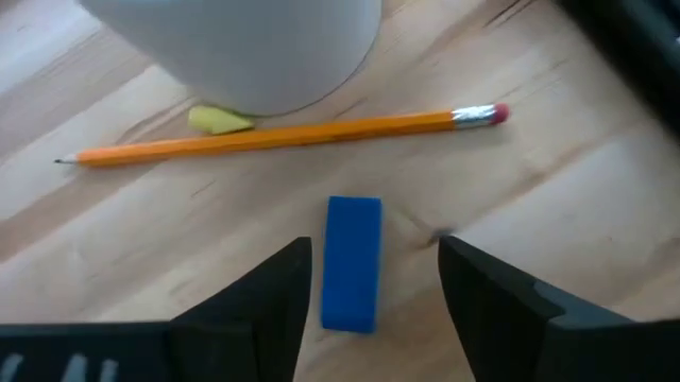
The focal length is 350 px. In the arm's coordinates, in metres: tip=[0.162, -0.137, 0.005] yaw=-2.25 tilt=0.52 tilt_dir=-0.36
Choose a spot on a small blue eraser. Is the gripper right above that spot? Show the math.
Small blue eraser: pixel (353, 263)
Where the gripper would land: (383, 247)
Error right in the image ≈ -0.011 m
Error up in the image ≈ -0.006 m
Image right, in the arm's axes = (cos(yaw), sin(yaw)) = (cos(-2.25), sin(-2.25)) = (-0.628, -0.778)
Image up, in the arm's axes = (-sin(yaw), cos(yaw)) = (0.778, -0.628)
Move = error right · image right + error up · image up = -0.011 · (-0.628, -0.778) + (-0.006) · (0.778, -0.628) = (0.002, 0.012) m
New position = tip + move = (0.162, -0.137) + (0.002, 0.012) = (0.164, -0.125) m
Distance to move = √(0.002² + 0.012²) = 0.012 m
Lined up (within 0.02 m)? 0.012 < 0.02, so yes
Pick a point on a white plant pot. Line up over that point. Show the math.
White plant pot: pixel (235, 42)
Where the gripper would land: (383, 247)
Error right in the image ≈ -0.036 m
Error up in the image ≈ 0.054 m
Image right, in the arm's axes = (cos(yaw), sin(yaw)) = (cos(-2.25), sin(-2.25)) = (-0.628, -0.778)
Image up, in the arm's axes = (-sin(yaw), cos(yaw)) = (0.778, -0.628)
Move = error right · image right + error up · image up = -0.036 · (-0.628, -0.778) + 0.054 · (0.778, -0.628) = (0.065, -0.006) m
New position = tip + move = (0.162, -0.137) + (0.065, -0.006) = (0.227, -0.143) m
Distance to move = √(0.065² + (-0.006)²) = 0.065 m
Lined up before moving (within 0.02 m)? 0.065 ≥ 0.02, so no
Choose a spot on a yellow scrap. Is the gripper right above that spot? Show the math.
Yellow scrap: pixel (221, 120)
Where the gripper would land: (383, 247)
Error right in the image ≈ -0.066 m
Error up in the image ≈ 0.050 m
Image right, in the arm's axes = (cos(yaw), sin(yaw)) = (cos(-2.25), sin(-2.25)) = (-0.628, -0.778)
Image up, in the arm's axes = (-sin(yaw), cos(yaw)) = (0.778, -0.628)
Move = error right · image right + error up · image up = -0.066 · (-0.628, -0.778) + 0.050 · (0.778, -0.628) = (0.080, 0.020) m
New position = tip + move = (0.162, -0.137) + (0.080, 0.020) = (0.242, -0.117) m
Distance to move = √(0.080² + 0.020²) = 0.082 m
Lined up (within 0.02 m)? 0.082 ≥ 0.02, so no
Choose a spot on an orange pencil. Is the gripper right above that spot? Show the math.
Orange pencil: pixel (287, 134)
Where the gripper would land: (383, 247)
Error right in the image ≈ -0.037 m
Error up in the image ≈ 0.043 m
Image right, in the arm's axes = (cos(yaw), sin(yaw)) = (cos(-2.25), sin(-2.25)) = (-0.628, -0.778)
Image up, in the arm's axes = (-sin(yaw), cos(yaw)) = (0.778, -0.628)
Move = error right · image right + error up · image up = -0.037 · (-0.628, -0.778) + 0.043 · (0.778, -0.628) = (0.057, 0.002) m
New position = tip + move = (0.162, -0.137) + (0.057, 0.002) = (0.219, -0.135) m
Distance to move = √(0.057² + 0.002²) = 0.057 m
Lined up (within 0.02 m)? 0.057 ≥ 0.02, so no
